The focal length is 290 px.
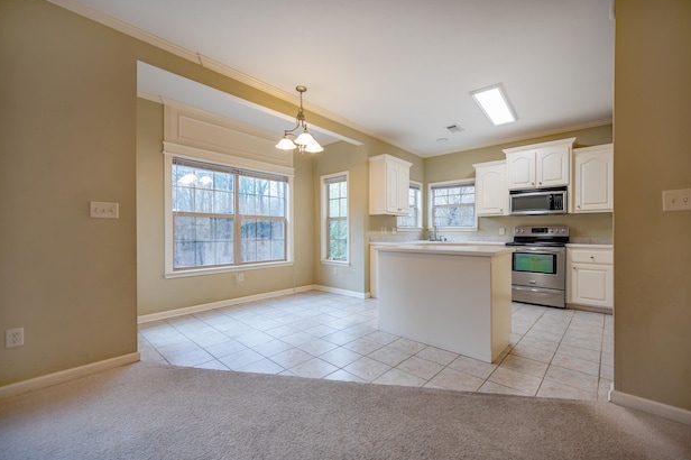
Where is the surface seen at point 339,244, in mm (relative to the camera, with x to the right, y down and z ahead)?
(-109, 250, 5152)

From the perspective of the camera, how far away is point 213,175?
13.6ft

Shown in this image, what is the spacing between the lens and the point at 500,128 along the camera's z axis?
14.7ft

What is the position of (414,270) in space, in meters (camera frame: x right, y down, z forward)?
(0.69, 0.41, 2.88)

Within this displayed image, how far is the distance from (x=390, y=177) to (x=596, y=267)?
3084 millimetres

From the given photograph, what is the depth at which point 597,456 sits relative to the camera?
1375 mm

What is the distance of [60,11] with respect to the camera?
2.08 metres

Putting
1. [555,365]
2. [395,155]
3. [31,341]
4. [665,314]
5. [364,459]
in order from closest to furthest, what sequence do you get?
[364,459] → [665,314] → [31,341] → [555,365] → [395,155]

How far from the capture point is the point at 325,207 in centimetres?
532

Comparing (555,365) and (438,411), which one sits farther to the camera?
(555,365)

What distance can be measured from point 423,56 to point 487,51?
554 mm

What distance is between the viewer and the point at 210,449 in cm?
143

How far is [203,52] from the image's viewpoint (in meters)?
2.65

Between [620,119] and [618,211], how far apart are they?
57cm

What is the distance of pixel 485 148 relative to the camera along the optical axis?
17.4 feet

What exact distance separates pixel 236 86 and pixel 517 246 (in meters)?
4.41

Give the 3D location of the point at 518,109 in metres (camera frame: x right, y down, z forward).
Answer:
(2.27, -1.58, 3.79)

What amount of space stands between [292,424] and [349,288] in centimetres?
330

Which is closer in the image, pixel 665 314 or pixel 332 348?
pixel 665 314

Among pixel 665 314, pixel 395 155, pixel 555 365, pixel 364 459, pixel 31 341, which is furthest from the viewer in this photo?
pixel 395 155

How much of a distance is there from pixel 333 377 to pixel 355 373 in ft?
0.58

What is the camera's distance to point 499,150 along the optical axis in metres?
5.15

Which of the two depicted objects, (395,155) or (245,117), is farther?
(395,155)
